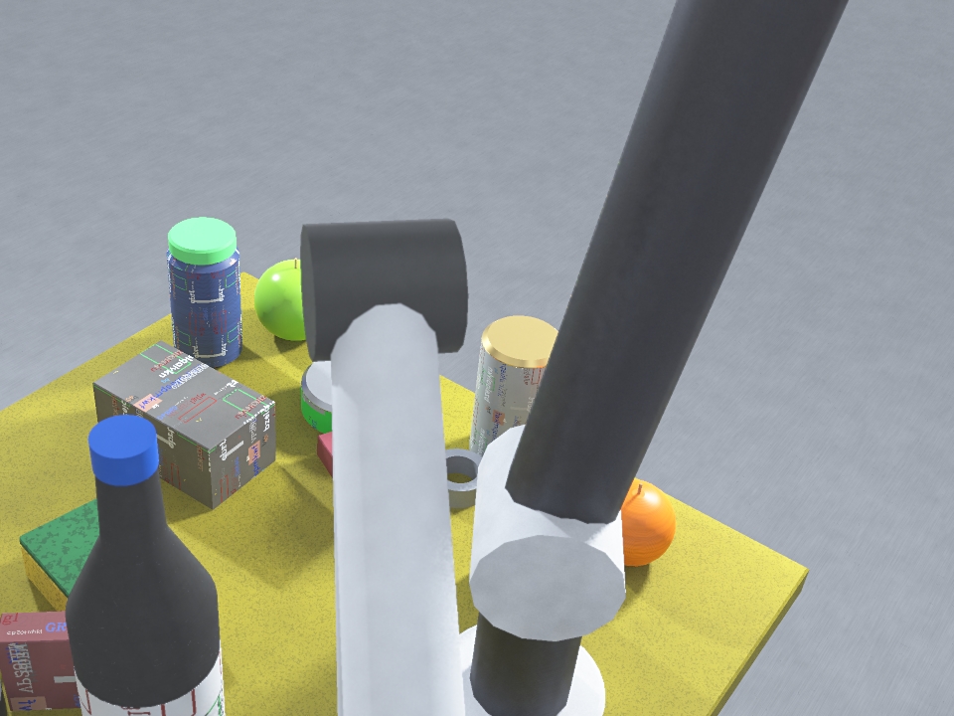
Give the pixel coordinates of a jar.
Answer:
(205, 290)

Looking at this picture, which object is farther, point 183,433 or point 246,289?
point 246,289

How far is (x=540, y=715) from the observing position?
0.755 metres

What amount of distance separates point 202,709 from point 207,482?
29.7cm

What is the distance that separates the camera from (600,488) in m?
0.632

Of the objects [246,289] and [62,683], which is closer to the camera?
[62,683]

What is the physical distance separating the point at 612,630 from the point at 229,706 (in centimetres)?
27.6

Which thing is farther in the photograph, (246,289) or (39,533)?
(246,289)

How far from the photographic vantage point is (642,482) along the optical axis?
912 millimetres

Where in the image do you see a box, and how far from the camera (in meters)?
(193, 421), 0.913 meters

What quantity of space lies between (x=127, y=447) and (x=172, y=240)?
1.583ft

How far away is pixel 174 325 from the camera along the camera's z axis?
1044 millimetres

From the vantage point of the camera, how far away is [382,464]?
1.420ft

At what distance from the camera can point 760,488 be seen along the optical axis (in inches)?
81.13

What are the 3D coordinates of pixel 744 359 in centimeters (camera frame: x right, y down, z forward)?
(52.7, 0.3, 235.4)

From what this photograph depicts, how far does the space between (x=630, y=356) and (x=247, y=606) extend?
0.410 meters

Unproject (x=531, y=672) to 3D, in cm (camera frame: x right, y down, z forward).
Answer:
(3.3, 19.1, 72.6)

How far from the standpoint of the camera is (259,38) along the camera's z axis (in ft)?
10.977

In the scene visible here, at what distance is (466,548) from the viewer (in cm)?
92.2
